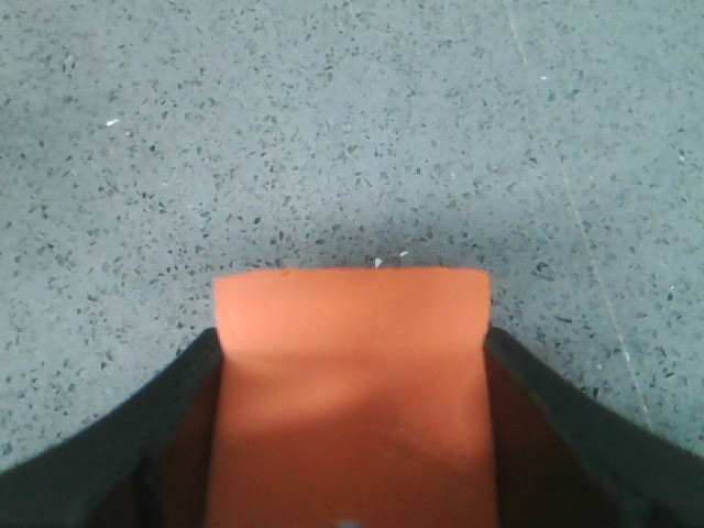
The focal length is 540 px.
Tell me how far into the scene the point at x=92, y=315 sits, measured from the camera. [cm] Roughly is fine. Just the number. 17
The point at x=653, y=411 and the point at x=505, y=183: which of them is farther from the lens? point at x=505, y=183
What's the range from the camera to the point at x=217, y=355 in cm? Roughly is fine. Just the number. 10
